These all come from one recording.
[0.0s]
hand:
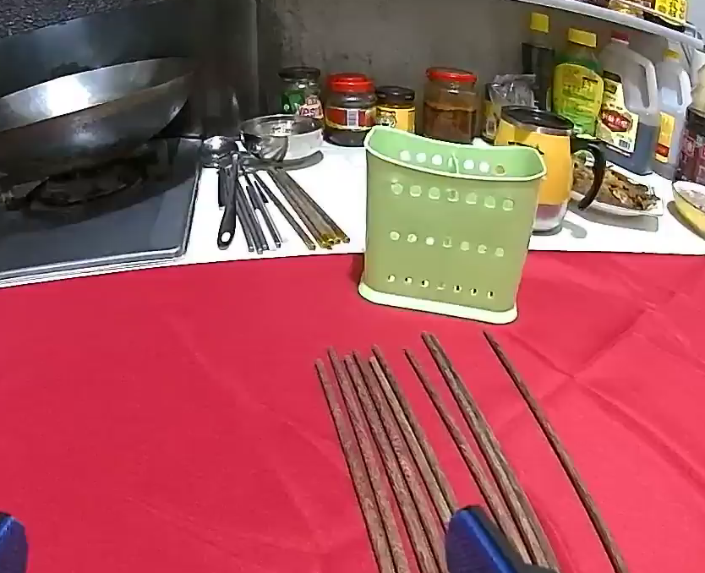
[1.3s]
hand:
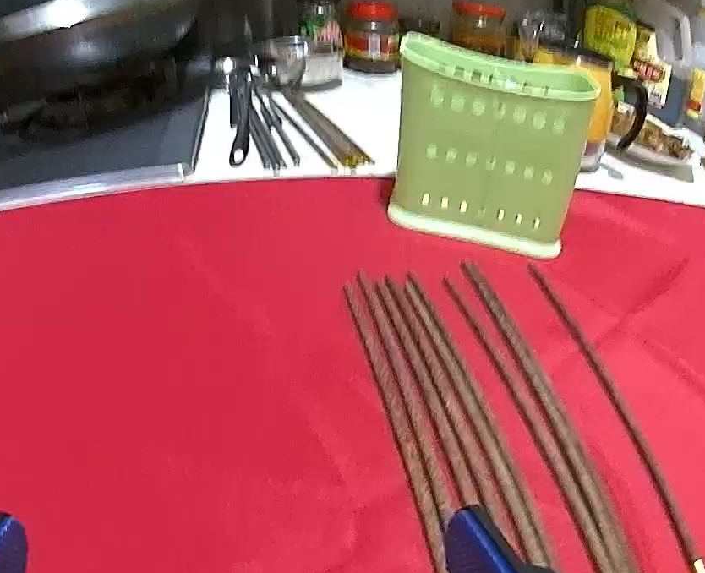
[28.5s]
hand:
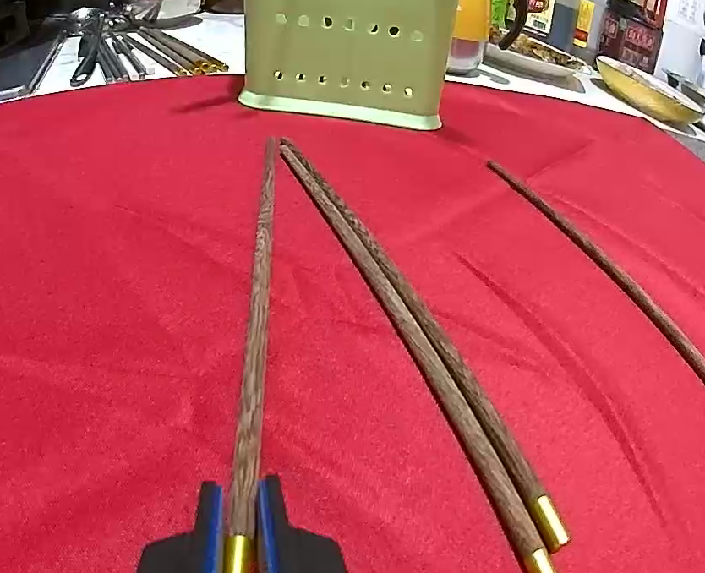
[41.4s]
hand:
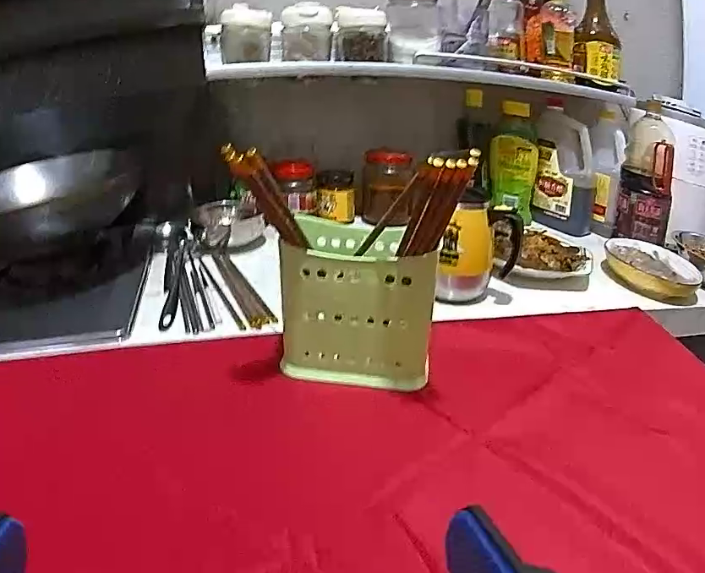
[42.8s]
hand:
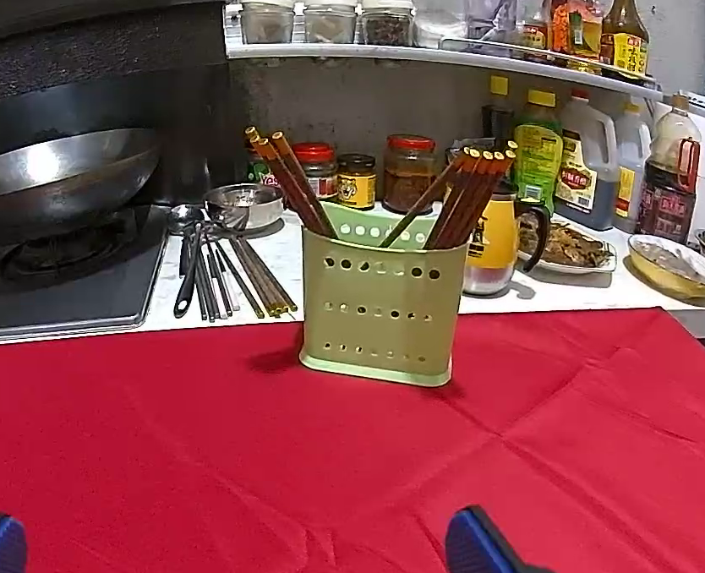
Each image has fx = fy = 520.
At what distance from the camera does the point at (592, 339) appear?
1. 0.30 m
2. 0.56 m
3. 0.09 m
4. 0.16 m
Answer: 2.
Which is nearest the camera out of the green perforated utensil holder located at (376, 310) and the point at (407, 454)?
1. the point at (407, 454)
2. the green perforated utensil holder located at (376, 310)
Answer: 1.
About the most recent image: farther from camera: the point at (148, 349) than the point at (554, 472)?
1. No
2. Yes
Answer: 2.
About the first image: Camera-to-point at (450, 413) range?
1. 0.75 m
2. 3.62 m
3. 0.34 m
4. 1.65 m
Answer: 3.
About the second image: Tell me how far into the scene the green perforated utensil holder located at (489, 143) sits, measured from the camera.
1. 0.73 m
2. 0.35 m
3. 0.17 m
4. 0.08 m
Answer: 2.
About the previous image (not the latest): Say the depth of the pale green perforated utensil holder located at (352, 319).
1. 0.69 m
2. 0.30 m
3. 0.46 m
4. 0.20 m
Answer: 3.
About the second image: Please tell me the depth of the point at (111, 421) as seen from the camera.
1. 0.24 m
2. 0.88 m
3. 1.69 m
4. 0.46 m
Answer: 1.
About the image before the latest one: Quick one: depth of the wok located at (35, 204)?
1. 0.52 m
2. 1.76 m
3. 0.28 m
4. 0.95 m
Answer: 1.
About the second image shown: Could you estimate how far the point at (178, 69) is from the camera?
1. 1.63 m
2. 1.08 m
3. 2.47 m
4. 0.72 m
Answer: 4.
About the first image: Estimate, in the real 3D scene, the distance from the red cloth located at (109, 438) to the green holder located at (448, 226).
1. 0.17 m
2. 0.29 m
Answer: 2.
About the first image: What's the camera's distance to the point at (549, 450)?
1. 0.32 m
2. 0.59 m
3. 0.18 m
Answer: 1.
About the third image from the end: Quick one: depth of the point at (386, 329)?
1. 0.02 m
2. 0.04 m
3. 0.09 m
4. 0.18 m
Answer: 4.
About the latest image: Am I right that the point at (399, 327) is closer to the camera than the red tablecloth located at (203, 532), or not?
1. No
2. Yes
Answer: 1.
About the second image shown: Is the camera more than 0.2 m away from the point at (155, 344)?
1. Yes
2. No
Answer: 1.
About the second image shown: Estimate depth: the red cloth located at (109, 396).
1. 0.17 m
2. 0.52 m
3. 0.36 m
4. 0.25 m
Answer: 4.
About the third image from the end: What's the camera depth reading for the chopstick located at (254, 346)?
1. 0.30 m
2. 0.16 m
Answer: 2.
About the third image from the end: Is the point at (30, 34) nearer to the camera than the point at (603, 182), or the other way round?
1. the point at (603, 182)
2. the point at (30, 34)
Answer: 1.
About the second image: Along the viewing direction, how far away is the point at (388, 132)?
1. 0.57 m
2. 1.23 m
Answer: 1.
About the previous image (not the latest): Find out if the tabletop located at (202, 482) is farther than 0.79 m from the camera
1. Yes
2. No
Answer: 2.
